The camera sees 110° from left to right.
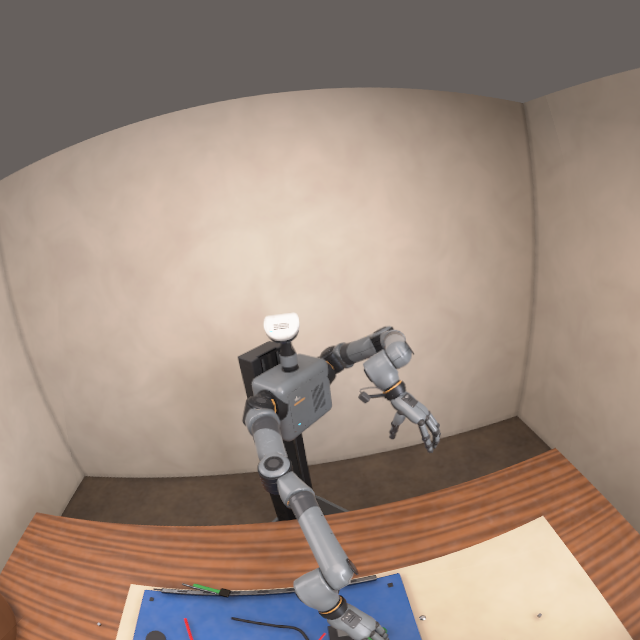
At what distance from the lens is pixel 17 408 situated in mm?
1682

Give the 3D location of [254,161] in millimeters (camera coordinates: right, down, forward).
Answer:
(-378, -916, 1753)

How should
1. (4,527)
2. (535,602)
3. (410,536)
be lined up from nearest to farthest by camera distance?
(535,602) → (410,536) → (4,527)

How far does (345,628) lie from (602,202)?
7.388 feet

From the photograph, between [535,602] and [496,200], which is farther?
[496,200]

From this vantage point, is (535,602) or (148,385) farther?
(148,385)

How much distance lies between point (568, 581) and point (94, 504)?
3031 millimetres

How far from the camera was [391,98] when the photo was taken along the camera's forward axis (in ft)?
5.59

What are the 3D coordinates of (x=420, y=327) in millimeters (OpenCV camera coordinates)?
(679, 51, 2182)

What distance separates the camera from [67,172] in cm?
159.0

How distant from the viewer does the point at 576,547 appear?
700 millimetres

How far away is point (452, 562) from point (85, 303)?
244.3 cm

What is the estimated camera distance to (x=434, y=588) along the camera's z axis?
0.74 m

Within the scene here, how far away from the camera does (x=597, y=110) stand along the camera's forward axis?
3.793 feet

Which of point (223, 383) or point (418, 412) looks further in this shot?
point (223, 383)

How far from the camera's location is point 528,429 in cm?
235.8

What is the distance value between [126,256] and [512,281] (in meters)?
2.65

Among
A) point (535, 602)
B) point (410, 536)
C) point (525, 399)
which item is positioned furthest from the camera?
point (525, 399)

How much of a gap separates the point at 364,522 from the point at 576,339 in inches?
72.21

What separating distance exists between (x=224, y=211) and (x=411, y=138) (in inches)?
48.18

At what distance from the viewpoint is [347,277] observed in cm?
202.5

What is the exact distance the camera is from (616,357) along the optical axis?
1425mm

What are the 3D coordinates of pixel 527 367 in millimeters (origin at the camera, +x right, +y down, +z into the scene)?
(1728, 396, 2388)
